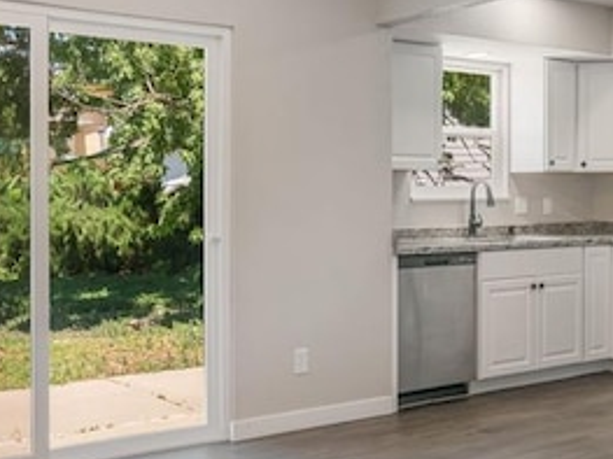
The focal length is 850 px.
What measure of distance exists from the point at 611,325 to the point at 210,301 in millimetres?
3002

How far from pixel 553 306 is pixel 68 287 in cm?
317

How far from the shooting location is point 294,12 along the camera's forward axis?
4.44m

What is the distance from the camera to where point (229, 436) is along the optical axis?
4267 mm

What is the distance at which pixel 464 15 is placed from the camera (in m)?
5.05

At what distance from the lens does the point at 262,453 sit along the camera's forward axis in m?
4.07

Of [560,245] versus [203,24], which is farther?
[560,245]

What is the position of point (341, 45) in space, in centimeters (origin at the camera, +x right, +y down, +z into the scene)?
(19, -101, 462)

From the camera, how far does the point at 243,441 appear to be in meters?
4.26

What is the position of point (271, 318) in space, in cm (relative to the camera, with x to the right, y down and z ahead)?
(-18, 45, 440)

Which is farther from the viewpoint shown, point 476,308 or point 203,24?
point 476,308

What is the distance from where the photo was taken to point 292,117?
4443mm

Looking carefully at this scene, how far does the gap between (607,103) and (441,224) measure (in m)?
1.49

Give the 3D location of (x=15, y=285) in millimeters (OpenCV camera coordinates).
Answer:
(-1282, 244, 3741)

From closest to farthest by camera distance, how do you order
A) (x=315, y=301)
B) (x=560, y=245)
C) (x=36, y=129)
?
1. (x=36, y=129)
2. (x=315, y=301)
3. (x=560, y=245)

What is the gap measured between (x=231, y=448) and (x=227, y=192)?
1249mm

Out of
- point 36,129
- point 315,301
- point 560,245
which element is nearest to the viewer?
point 36,129

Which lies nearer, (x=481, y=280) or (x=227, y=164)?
(x=227, y=164)

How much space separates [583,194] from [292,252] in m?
3.08

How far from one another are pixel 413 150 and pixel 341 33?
923mm

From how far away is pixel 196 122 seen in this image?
4238 millimetres

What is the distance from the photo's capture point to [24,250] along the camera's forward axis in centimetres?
376

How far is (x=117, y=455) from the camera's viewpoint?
157 inches
